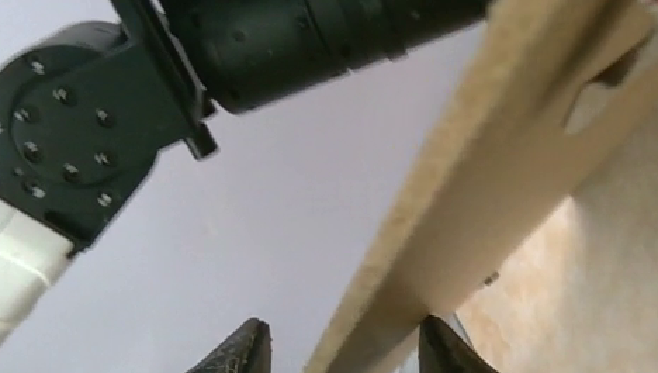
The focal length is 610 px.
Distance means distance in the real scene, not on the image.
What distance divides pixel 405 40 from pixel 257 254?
16.67 inches

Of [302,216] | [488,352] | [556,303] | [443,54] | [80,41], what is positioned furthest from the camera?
[302,216]

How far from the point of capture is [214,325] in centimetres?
64.0

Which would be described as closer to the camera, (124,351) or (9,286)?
(9,286)

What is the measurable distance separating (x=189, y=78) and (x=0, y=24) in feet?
1.152

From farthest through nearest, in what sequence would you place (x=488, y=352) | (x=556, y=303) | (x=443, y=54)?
(x=443, y=54) → (x=488, y=352) → (x=556, y=303)

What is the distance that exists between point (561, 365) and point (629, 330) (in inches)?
3.03

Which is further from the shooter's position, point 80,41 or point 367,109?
point 367,109

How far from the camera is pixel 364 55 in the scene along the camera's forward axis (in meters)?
0.223

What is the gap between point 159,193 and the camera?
0.569 metres

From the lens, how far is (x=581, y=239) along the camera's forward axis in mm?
390

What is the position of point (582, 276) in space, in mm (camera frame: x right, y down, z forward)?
(167, 59, 386)

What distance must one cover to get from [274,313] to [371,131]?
22.1 cm

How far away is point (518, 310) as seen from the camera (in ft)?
1.521

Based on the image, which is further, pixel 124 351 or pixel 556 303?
pixel 124 351

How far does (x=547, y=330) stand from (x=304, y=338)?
0.315 m

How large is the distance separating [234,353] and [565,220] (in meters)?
0.350

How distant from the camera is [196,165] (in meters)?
0.565

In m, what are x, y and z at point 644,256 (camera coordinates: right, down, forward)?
(0.178, 0.039, 0.330)

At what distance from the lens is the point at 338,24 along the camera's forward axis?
213 mm

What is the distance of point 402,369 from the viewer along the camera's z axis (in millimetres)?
697

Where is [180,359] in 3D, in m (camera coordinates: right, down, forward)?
(-0.159, 0.187, 0.649)

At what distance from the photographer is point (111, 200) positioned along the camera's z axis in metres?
0.230
